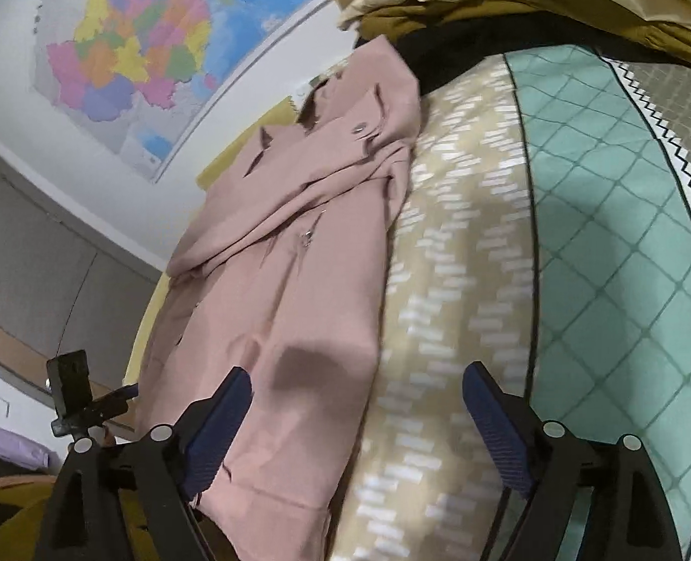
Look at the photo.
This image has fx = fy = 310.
[INFO] farther object (the spot at (531, 318) | the spot at (391, 139)): the spot at (391, 139)
[INFO] the spot at (405, 329) farther than the spot at (533, 305) by: 35mm
[INFO] the spot at (478, 56) depth estimate: 213mm
[INFO] sensor-to-spot at (176, 508) distance: 44mm
[INFO] the spot at (435, 383) z distance from camera: 121mm
